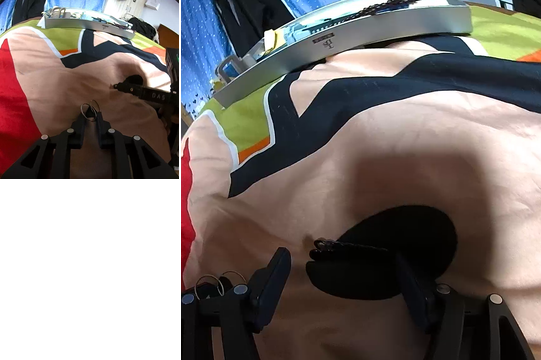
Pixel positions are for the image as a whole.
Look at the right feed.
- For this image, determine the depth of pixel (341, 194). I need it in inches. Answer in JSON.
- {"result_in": 5.2}
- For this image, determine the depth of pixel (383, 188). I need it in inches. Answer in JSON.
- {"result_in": 4.6}
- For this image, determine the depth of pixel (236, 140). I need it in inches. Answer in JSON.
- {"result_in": 8.2}
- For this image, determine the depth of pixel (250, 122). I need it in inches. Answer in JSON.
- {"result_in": 7.9}
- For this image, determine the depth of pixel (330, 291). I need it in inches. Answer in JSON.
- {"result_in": 4.1}
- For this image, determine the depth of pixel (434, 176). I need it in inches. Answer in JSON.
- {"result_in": 4.0}
